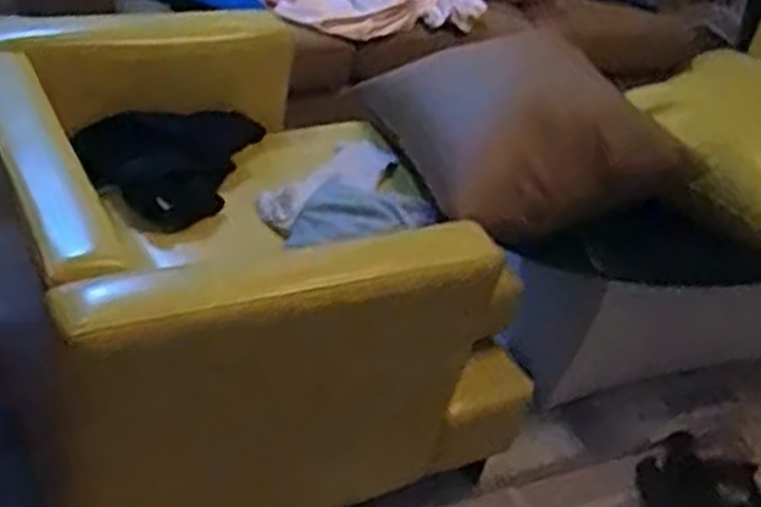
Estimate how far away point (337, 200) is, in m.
1.543
